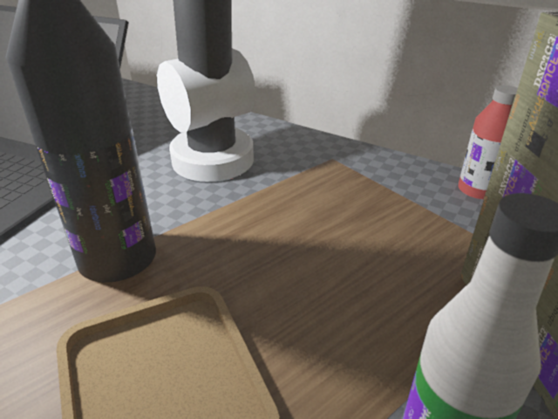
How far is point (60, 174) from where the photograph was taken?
422mm

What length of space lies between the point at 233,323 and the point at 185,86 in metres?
0.308

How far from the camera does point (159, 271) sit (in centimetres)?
51.3

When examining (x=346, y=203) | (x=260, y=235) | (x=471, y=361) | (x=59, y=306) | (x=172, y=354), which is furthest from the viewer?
(x=346, y=203)

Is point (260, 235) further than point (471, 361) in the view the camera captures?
Yes

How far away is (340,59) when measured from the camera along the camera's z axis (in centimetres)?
86.5

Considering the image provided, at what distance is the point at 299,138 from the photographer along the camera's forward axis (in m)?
0.777

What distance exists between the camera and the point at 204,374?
402 mm

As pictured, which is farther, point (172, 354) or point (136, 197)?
point (136, 197)

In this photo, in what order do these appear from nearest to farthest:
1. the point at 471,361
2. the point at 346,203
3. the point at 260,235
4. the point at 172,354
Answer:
the point at 471,361
the point at 172,354
the point at 260,235
the point at 346,203

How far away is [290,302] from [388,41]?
533mm

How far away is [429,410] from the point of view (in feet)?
0.900

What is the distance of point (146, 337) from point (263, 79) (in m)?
0.680

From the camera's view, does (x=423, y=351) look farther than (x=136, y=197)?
No

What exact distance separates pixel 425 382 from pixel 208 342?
0.219 meters

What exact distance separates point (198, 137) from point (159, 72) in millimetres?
100

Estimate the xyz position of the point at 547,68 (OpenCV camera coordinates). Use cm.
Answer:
(20.1, -10.5, 34.6)

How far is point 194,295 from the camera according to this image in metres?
0.466

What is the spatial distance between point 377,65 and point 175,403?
667 millimetres

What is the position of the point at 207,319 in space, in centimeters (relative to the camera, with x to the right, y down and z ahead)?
(-6.9, 10.7, 45.2)

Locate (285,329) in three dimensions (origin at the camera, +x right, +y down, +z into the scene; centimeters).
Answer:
(0.6, 11.5, 44.6)

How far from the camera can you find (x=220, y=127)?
0.644 m

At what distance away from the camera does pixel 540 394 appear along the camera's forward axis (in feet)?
1.265
